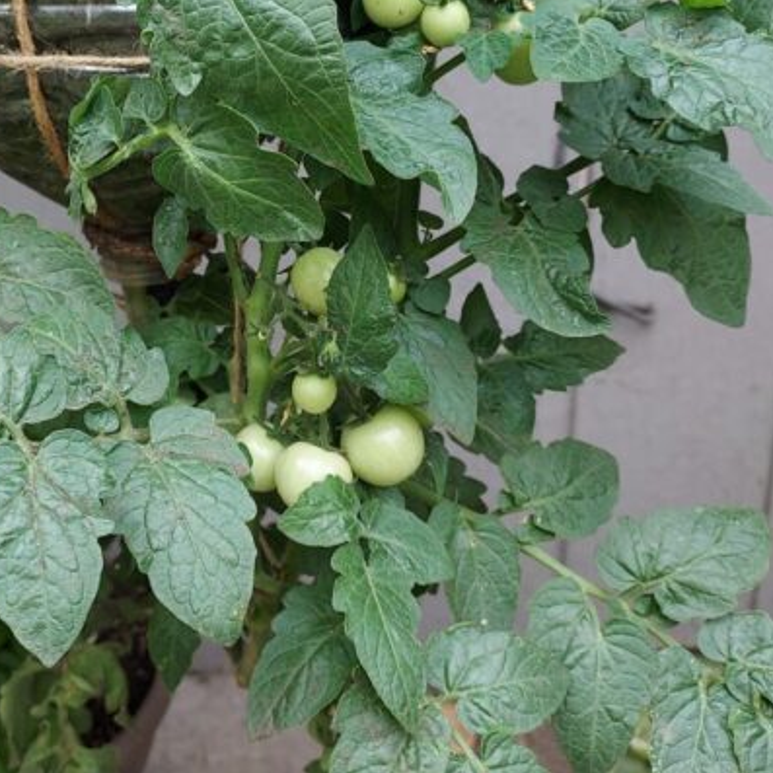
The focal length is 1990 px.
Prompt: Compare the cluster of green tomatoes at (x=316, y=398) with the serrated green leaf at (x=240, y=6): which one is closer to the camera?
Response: The serrated green leaf.

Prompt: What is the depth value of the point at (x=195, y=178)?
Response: About 73.1 centimetres.

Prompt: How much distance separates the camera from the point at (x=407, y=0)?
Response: About 76.7 centimetres.

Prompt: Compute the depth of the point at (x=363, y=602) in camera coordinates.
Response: About 74.5 centimetres.

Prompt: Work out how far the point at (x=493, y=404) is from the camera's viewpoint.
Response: About 85.8 centimetres.

